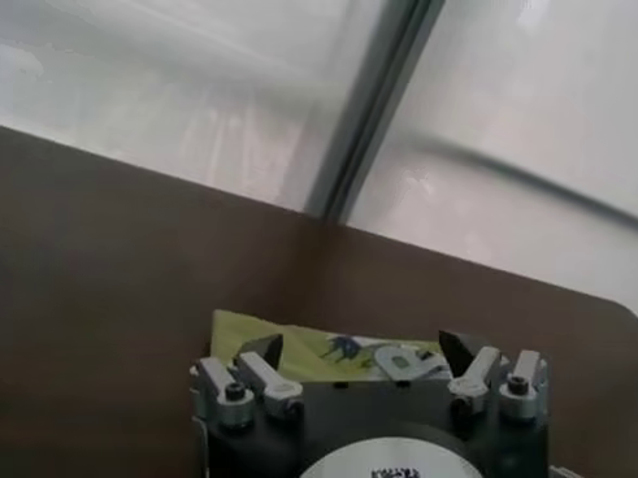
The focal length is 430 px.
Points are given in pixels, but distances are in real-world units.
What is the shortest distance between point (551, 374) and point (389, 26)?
0.60m

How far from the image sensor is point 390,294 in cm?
55.9

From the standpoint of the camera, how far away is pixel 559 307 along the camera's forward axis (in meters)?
0.70

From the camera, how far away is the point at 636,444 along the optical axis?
47.7 centimetres

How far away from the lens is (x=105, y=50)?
0.68 metres

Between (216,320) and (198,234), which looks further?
(198,234)

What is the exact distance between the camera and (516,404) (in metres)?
0.15

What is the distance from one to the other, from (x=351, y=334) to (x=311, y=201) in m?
0.44

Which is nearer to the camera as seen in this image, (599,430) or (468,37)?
(599,430)

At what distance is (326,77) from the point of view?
744 mm

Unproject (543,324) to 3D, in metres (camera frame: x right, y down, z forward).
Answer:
(0.348, 0.131, 0.635)

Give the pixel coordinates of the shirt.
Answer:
(300,343)

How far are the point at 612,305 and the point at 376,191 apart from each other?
516 millimetres

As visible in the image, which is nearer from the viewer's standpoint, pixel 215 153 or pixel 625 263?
pixel 215 153

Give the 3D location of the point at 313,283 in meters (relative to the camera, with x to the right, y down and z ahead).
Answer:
(-0.005, 0.054, 0.522)

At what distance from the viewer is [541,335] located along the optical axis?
23.82 inches

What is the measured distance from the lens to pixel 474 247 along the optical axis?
0.95 meters

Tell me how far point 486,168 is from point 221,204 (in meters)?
0.55
